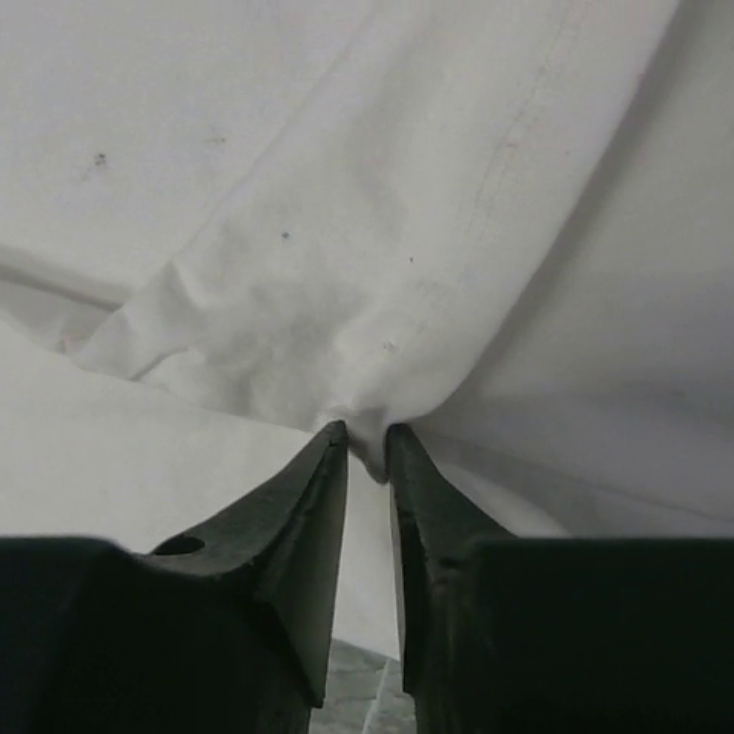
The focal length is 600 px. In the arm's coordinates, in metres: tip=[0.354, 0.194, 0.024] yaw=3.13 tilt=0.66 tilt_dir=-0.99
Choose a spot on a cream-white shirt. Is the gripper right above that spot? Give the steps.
Cream-white shirt: at (369, 436)
Going straight down, the gripper lands at: (372, 433)
Gap right in the image ≈ -0.002 m
Gap up in the image ≈ -0.002 m
Image right, in the arm's axes = (cos(yaw), sin(yaw)) = (cos(3.13), sin(3.13)) = (-1.000, 0.012)
Image up, in the arm's axes = (-sin(yaw), cos(yaw)) = (-0.012, -1.000)
Move = gap right × image right + gap up × image up = -0.002 × (-1.000, 0.012) + (-0.002) × (-0.012, -1.000) = (0.002, 0.002) m
Target = tip + move = (0.354, 0.194) + (0.002, 0.002) = (0.356, 0.196) m
Length of the move = √(0.002² + 0.002²) = 0.003 m
Lined up (within 0.02 m)? 0.003 < 0.02, so yes
